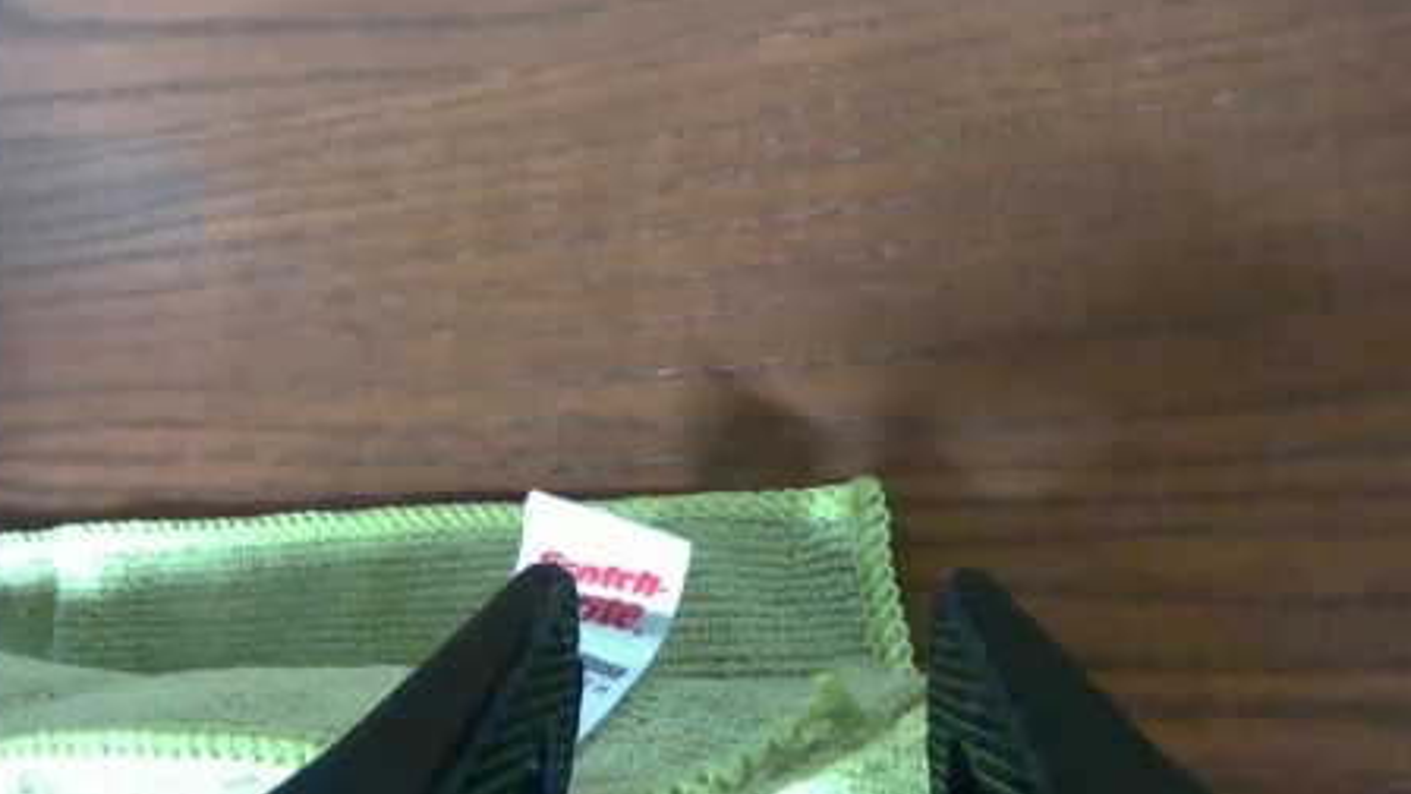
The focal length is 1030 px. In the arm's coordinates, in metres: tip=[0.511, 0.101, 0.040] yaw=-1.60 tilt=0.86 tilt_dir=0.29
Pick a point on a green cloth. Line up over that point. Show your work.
Green cloth: at (61, 685)
Spot straight below the gripper: (847, 656)
Offset right in the picture ~ -0.118 m
Offset up in the picture ~ -0.005 m
Picture right, in the arm's axes = (cos(yaw), sin(yaw)) = (cos(-1.60), sin(-1.60)) = (-0.029, -1.000)
Picture up, in the arm's axes = (-sin(yaw), cos(yaw)) = (1.000, -0.029)
Move = offset right * picture right + offset up * picture up = -0.118 * (-0.029, -1.000) + (-0.005) * (1.000, -0.029) = (-0.002, 0.118) m
New position = tip + move = (0.511, 0.101) + (-0.002, 0.118) = (0.509, 0.219) m
Length of the move = sqrt((-0.002)**2 + 0.118**2) = 0.118 m
Lined up to begin with (within 0.02 m)? 0.118 >= 0.02, so no
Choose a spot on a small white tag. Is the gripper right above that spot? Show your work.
Small white tag: at (622, 559)
Spot straight below the gripper: (847, 656)
Offset right in the picture ~ -0.031 m
Offset up in the picture ~ 0.012 m
Picture right, in the arm's axes = (cos(yaw), sin(yaw)) = (cos(-1.60), sin(-1.60)) = (-0.029, -1.000)
Picture up, in the arm's axes = (-sin(yaw), cos(yaw)) = (1.000, -0.029)
Move = offset right * picture right + offset up * picture up = -0.031 * (-0.029, -1.000) + 0.012 * (1.000, -0.029) = (0.013, 0.031) m
New position = tip + move = (0.511, 0.101) + (0.013, 0.031) = (0.524, 0.132) m
Length of the move = sqrt(0.013**2 + 0.031**2) = 0.034 m
Lined up (within 0.02 m)? 0.034 >= 0.02, so no
